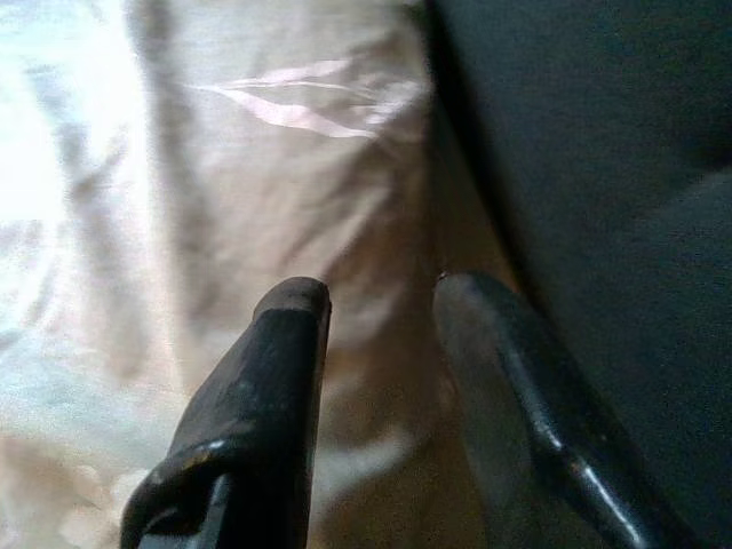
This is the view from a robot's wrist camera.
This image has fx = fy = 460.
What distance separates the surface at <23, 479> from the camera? 15.5 cm from the camera.
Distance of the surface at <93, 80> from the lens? I'd say 26.1 cm.
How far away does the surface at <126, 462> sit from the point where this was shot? I'd say 15.6 cm.
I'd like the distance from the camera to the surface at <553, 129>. Close to 25.9 cm.
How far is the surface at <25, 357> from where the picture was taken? It's 17.9 cm away.
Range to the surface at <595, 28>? Roughly 21.7 cm from the viewpoint.
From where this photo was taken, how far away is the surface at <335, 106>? The depth is 25.1 cm.
